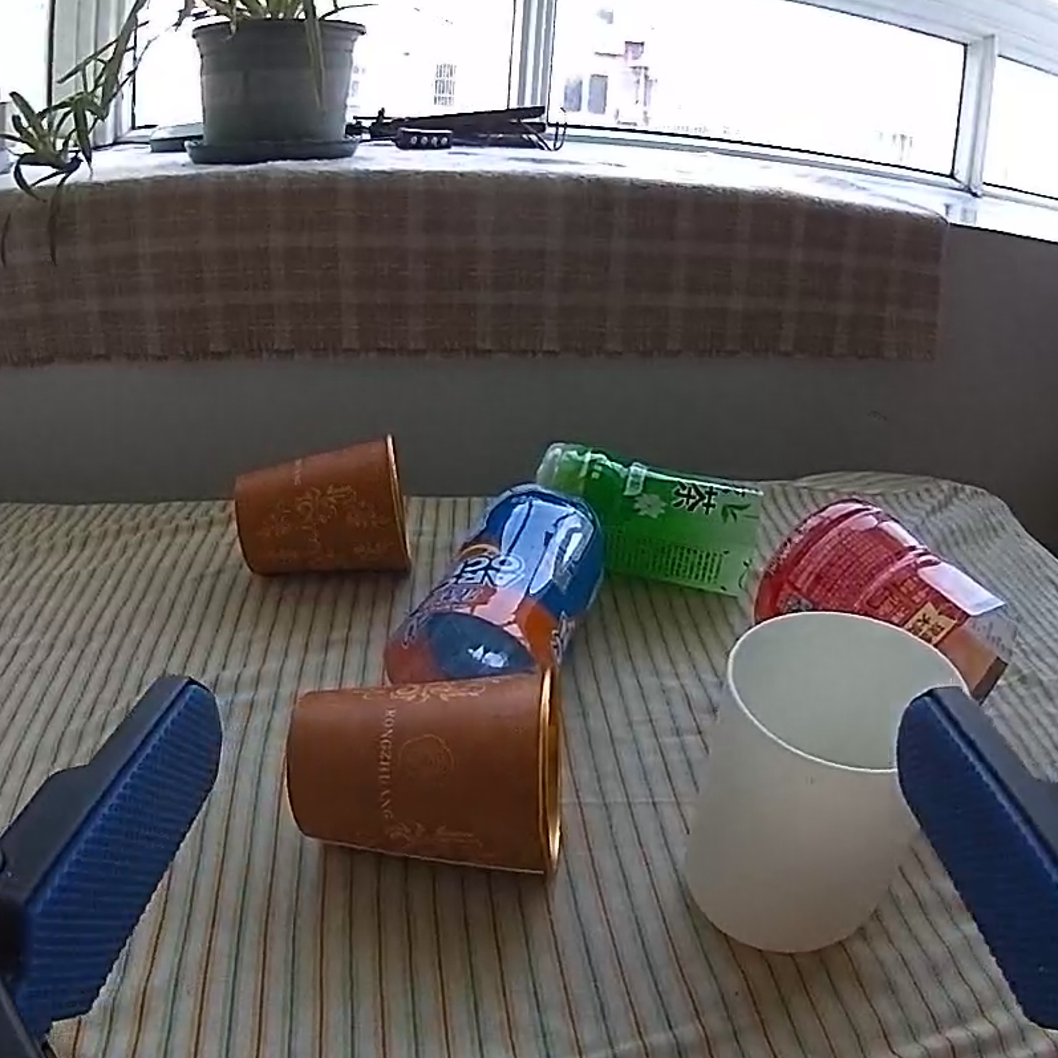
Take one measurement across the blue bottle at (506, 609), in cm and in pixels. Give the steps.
True size ~ 5.7 cm
Opposite edges: (451, 564), (561, 654)
Apparent size = sqrt((561 - 451)**2 + (654 - 564)**2) = 142 px
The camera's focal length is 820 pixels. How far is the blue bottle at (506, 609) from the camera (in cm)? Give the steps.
Depth = focal length * true size / apparent size = 820 * 5.7 / 142 = 32.9 cm
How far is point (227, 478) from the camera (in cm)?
57.7
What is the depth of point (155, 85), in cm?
110.9
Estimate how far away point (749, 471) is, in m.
0.660
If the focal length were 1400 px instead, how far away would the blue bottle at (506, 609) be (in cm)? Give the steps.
Depth = focal length * true size / apparent size = 1400 * 5.7 / 142 = 56.2 cm
